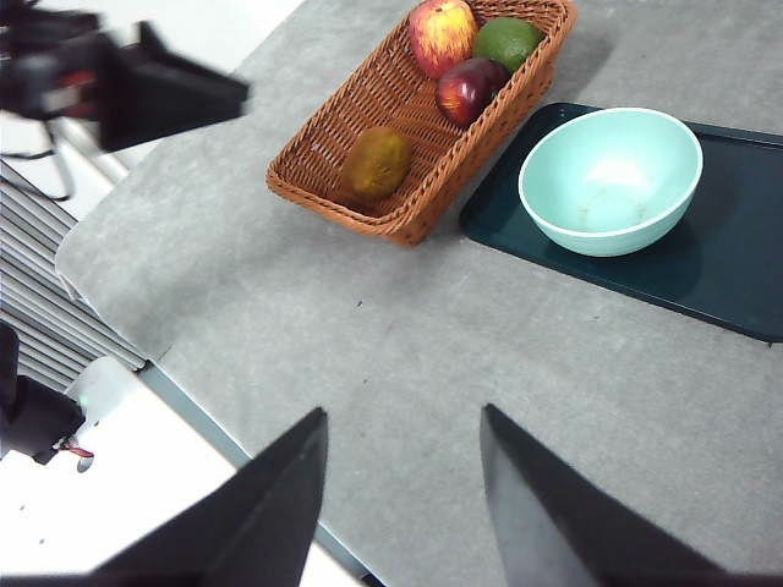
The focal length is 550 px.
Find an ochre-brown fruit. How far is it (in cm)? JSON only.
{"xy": [376, 162], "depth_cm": 49.3}
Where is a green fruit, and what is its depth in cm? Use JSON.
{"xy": [508, 39], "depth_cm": 50.2}
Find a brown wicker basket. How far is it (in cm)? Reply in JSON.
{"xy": [367, 110], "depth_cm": 57.8}
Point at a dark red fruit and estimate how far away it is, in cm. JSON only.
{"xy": [469, 89], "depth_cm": 48.8}
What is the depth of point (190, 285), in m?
0.586
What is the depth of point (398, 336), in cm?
44.7
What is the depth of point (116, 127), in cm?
33.8
